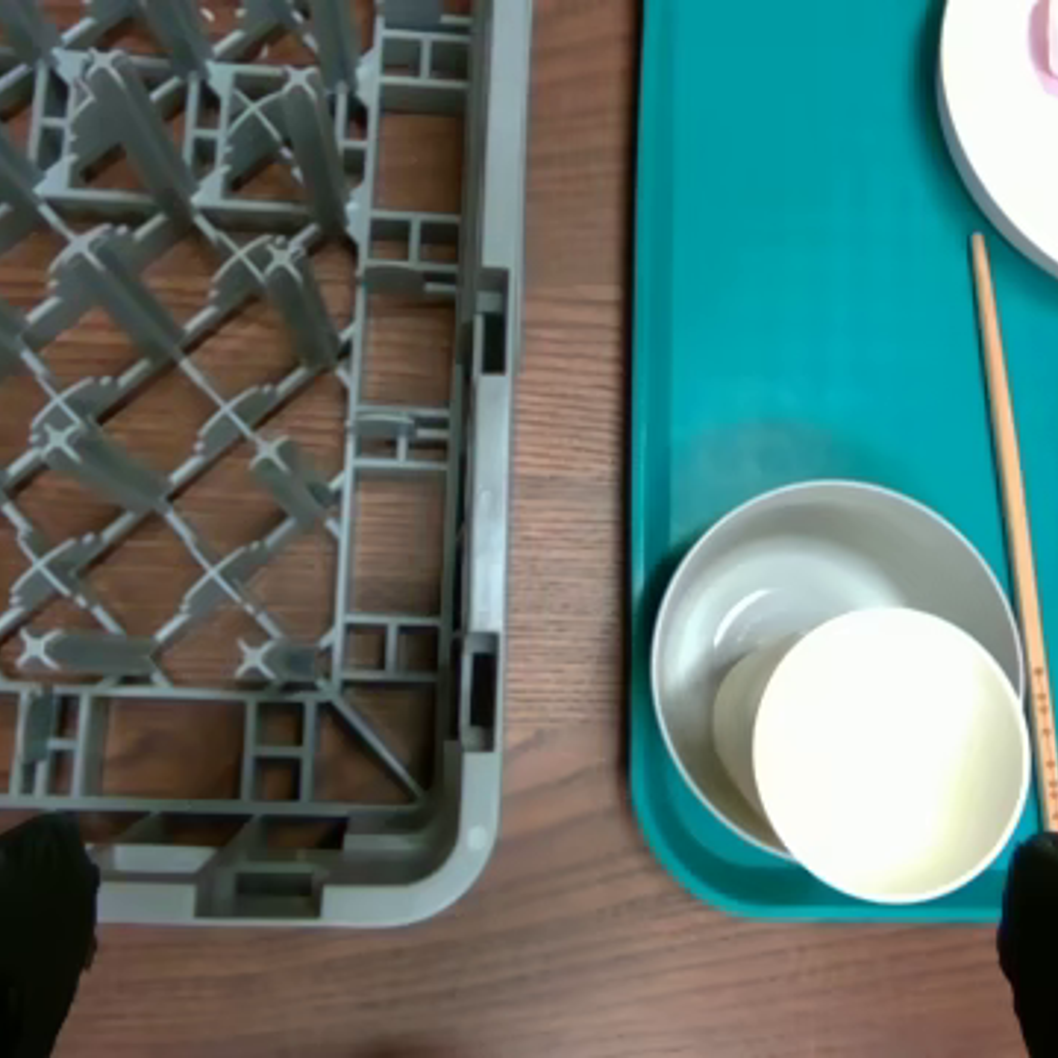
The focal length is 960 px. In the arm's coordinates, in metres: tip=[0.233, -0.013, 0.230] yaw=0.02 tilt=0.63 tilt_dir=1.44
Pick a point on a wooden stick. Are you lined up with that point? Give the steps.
Wooden stick: at (1050, 777)
Where the gripper would land if lowered straight down: (485, 764)
Offset right in the picture ~ 0.208 m
Offset up in the picture ~ -0.012 m
Picture right, in the arm's axes = (cos(yaw), sin(yaw)) = (cos(0.02), sin(0.02)) = (1.000, 0.020)
Picture up, in the arm's axes = (-sin(yaw), cos(yaw)) = (-0.020, 1.000)
Move = offset right * picture right + offset up * picture up = 0.208 * (1.000, 0.020) + (-0.012) * (-0.020, 1.000) = (0.208, -0.008) m
Target = tip + move = (0.233, -0.013) + (0.208, -0.008) = (0.441, -0.021) m
Length of the move = sqrt(0.208**2 + (-0.008)**2) = 0.208 m
Lined up (within 0.02 m)? 0.208 >= 0.02, so no
